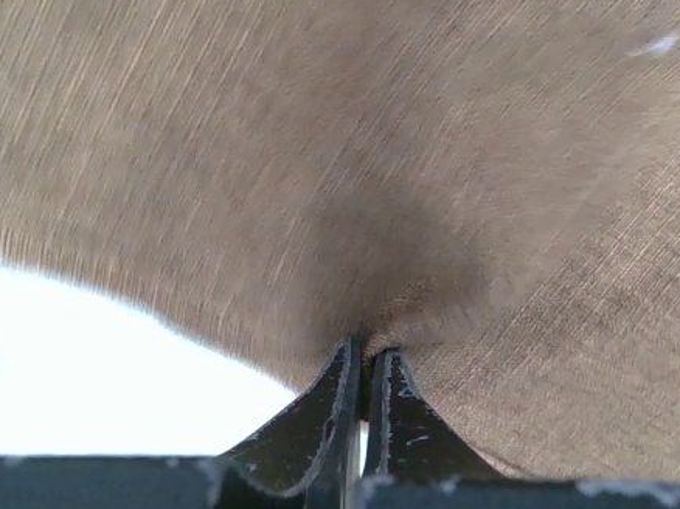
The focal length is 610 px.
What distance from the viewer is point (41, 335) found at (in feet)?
0.519

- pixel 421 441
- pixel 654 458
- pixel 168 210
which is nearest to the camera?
pixel 421 441

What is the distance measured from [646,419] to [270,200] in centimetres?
11.5

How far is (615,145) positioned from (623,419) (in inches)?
2.97

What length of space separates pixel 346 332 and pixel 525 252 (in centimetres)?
4.8

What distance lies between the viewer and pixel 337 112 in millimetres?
130

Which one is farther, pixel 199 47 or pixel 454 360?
pixel 454 360

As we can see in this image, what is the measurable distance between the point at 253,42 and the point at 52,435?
11.9 centimetres

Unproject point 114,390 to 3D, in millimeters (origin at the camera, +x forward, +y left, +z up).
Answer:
(163, 59, -36)

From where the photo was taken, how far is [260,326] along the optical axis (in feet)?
0.498

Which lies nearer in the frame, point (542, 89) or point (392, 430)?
point (392, 430)

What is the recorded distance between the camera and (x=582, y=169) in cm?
13.3

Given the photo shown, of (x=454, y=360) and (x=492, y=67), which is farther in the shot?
(x=454, y=360)

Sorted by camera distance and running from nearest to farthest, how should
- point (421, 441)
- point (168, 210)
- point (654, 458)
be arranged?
point (421, 441) → point (168, 210) → point (654, 458)

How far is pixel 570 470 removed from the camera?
16.5 cm

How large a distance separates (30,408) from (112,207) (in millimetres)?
67

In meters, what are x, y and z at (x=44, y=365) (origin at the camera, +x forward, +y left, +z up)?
(0.162, 0.076, -0.029)

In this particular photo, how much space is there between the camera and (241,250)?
144mm

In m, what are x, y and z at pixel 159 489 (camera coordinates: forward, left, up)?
(0.033, 0.010, -0.013)

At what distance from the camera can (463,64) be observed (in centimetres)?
12.4

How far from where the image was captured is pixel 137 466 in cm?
3.5

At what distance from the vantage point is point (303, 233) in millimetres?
141

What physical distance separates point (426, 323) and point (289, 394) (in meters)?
0.042
